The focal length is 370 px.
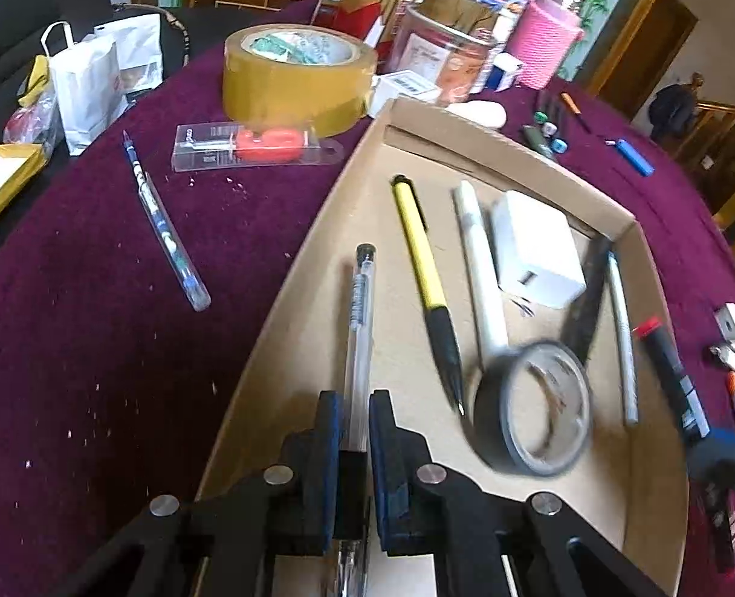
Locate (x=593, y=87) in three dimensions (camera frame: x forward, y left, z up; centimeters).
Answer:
(103.1, -85.0, 78.4)

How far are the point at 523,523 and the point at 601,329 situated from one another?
184 mm

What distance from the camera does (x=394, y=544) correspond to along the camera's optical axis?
0.063m

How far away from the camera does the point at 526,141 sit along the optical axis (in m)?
0.326

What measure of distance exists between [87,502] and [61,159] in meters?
0.796

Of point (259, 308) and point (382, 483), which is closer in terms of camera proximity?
point (382, 483)

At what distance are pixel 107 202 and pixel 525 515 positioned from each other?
0.222m

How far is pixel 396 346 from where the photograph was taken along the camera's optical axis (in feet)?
0.527

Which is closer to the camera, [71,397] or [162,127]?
[71,397]

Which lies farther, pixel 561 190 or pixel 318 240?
pixel 561 190

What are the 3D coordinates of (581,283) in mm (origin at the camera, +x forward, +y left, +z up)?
(180, -117, 9)

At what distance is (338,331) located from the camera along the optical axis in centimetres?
15.7

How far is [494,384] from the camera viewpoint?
0.459ft

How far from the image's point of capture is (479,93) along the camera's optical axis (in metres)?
0.365

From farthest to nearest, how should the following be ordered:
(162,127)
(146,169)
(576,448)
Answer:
(162,127), (146,169), (576,448)

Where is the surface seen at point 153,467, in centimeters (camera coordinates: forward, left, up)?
(10.9, 7.8, -6.2)

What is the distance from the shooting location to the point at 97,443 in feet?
0.346

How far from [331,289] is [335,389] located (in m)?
0.047

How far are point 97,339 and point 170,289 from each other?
0.041 meters

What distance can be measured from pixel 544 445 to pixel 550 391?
0.094ft

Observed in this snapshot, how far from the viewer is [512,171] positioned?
0.234m

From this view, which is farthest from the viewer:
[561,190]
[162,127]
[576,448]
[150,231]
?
[561,190]

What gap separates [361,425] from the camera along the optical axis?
127mm
